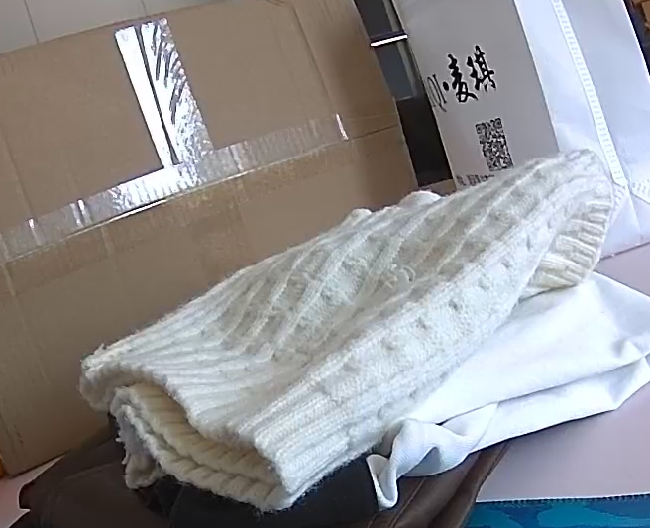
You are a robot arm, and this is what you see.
How far is point column 16, row 368 from where the picture was taken? Measure in m. Tell me briefly.

Maybe 0.469 metres.

From the camera, how far is point column 207, row 317? Measure in m. Tell me briefly.

Depth: 0.365 metres.

Please report the distance between the lens and point column 258, row 418. Measure in m. Tell me briefly.

0.227 metres, roughly.

